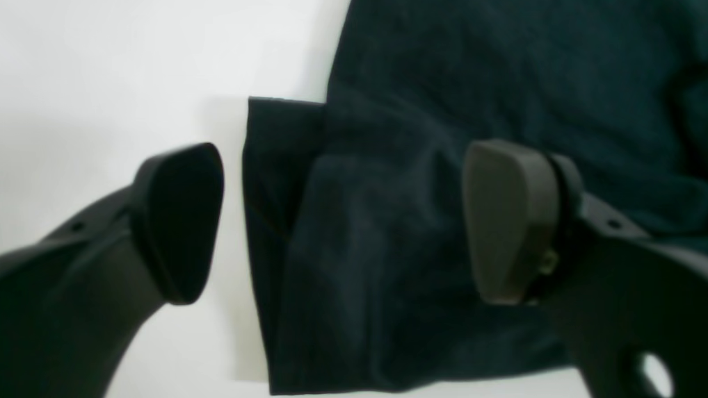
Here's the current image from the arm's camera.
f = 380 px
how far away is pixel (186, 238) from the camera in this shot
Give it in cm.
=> It's about 9 centimeters away.
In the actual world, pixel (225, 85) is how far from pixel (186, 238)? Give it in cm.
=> 16 centimeters
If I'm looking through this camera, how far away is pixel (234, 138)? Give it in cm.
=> Pixel (234, 138) sits about 22 centimeters away.
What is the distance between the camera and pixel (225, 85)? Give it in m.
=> The camera is 0.22 meters from pixel (225, 85).
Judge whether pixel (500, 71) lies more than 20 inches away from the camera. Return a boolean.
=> false
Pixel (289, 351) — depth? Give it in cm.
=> It's 21 centimeters away.
